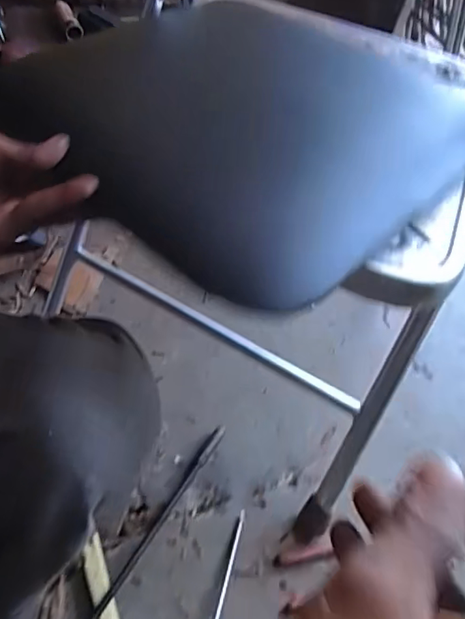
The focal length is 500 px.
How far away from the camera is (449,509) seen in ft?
0.762

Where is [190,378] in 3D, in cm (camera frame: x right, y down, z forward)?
(-6.3, 8.4, 74.2)

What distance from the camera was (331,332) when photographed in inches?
33.30

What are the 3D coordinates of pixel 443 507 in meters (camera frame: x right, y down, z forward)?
(0.078, 0.069, 0.232)

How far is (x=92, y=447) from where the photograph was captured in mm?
279

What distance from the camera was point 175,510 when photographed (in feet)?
2.178

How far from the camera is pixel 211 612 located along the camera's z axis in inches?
24.44

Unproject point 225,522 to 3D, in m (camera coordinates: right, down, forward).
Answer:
(-0.015, 0.230, 0.673)

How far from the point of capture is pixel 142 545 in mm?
639

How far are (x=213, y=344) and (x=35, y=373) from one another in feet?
1.608

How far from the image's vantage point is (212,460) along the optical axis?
69.6cm

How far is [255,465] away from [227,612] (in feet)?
0.475

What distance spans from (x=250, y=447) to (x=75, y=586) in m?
0.243

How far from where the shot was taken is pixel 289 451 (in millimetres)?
717

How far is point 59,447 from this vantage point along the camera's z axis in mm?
272
